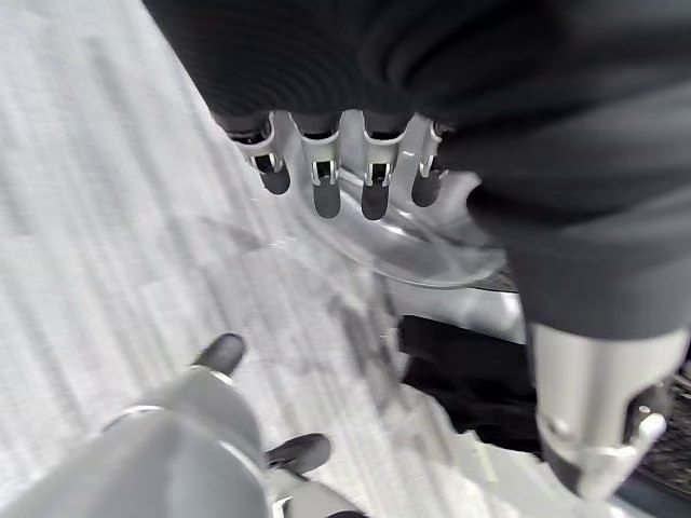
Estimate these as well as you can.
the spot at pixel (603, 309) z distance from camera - 7.0 centimeters
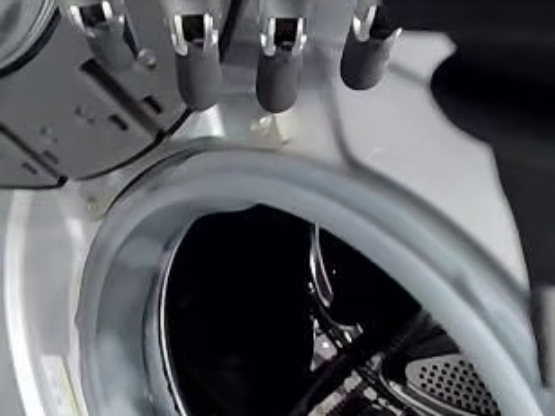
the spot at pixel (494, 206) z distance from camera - 22.4 centimeters
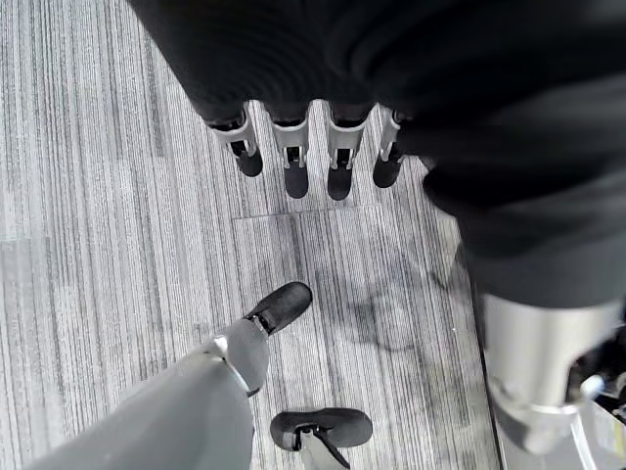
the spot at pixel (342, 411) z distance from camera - 55.2 centimeters
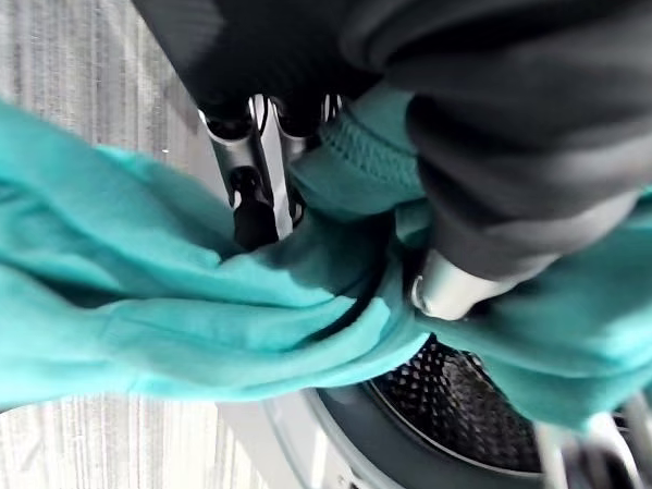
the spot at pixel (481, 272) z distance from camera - 7.7 centimeters
